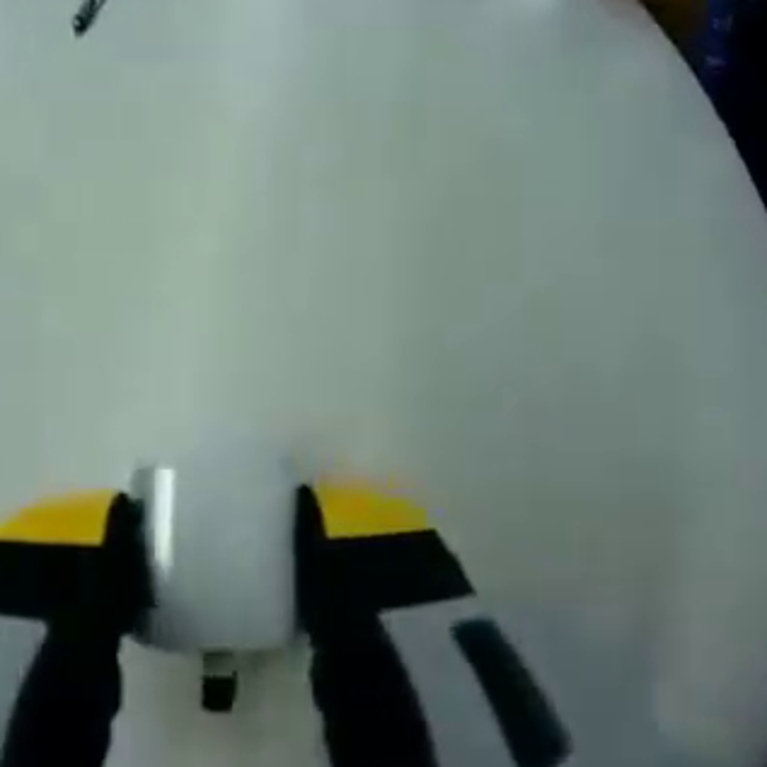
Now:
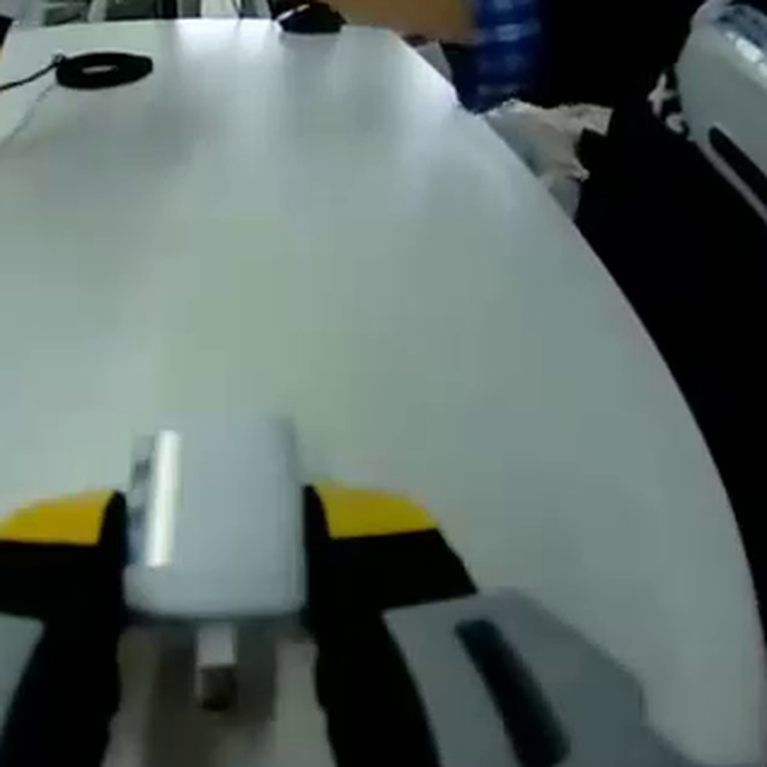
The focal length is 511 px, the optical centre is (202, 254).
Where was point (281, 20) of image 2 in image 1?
out of view
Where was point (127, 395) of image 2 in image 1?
[405, 263]
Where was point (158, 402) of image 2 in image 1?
[434, 270]
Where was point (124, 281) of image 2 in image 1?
[370, 144]
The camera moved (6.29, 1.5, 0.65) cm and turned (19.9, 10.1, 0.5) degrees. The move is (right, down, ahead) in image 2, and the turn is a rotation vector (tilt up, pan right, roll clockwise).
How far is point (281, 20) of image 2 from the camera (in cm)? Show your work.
In image 1: out of view, so can't triangulate
Estimated depth: about 63.8 cm
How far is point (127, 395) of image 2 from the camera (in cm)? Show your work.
In image 1: (405, 263)
Lens distortion: too large to triangulate
Estimated depth: about 15.3 cm
